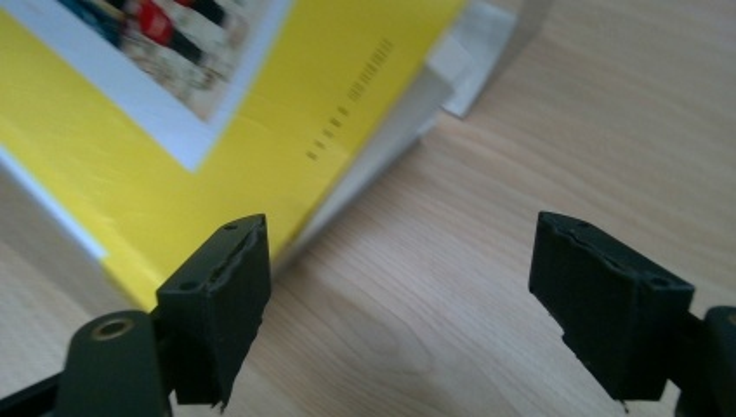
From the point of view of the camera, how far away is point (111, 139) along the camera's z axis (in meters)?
0.125

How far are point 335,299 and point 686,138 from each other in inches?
9.02

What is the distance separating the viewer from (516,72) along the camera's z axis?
0.245 m

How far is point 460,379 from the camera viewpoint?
132 millimetres

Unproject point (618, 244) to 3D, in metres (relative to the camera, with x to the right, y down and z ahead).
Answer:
(0.051, 0.007, 0.076)

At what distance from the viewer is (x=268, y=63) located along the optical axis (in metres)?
0.114

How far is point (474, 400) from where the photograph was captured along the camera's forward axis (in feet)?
0.421

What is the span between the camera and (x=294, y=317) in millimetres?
139

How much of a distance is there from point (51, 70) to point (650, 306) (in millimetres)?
177

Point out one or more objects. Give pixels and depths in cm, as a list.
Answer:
- yellow book (174, 157): 12.4 cm

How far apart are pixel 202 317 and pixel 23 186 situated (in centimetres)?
15.4

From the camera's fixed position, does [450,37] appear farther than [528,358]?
Yes

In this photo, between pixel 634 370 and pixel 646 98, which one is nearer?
pixel 634 370

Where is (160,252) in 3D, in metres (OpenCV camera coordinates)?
(-0.065, 0.014, 0.118)

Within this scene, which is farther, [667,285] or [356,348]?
[356,348]

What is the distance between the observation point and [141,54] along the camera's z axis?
0.395 ft

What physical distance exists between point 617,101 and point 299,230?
0.743ft

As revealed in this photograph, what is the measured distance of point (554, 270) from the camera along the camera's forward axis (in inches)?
3.36
